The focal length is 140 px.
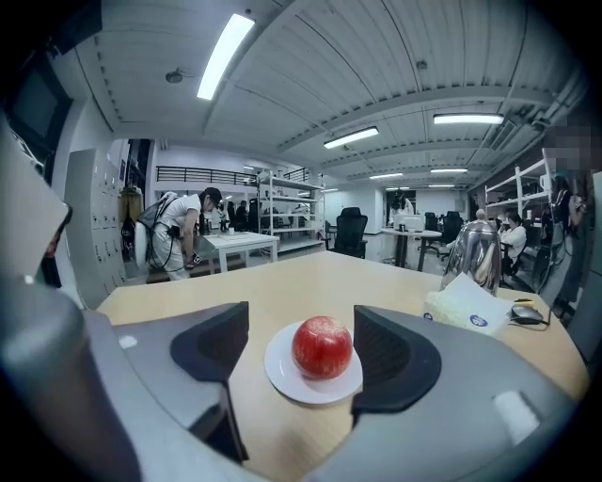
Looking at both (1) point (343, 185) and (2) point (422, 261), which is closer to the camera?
(2) point (422, 261)

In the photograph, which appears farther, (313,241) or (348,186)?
(348,186)

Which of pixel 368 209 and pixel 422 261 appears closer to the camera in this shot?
pixel 422 261

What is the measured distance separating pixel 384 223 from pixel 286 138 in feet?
14.848

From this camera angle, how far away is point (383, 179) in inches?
182.16

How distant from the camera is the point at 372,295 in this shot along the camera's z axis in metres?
0.349

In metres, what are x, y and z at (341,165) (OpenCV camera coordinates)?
(1.317, -2.394, 4.305)

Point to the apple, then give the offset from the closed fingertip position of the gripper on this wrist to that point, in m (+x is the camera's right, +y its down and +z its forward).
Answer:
(322, 346), offset (0.027, 0.056, 0.015)

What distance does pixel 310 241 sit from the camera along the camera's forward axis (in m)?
4.313

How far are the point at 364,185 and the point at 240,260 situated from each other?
4752mm

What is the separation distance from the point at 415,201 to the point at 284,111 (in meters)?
5.185

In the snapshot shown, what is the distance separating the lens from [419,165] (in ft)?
12.248

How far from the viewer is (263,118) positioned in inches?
85.90

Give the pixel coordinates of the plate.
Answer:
(281, 374)

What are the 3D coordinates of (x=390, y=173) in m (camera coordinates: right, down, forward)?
(3.023, -2.184, 4.150)

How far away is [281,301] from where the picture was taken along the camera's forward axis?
0.340 m

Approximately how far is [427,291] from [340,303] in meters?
0.271

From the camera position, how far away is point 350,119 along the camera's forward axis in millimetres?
2015

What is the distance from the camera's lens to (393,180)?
14.950ft
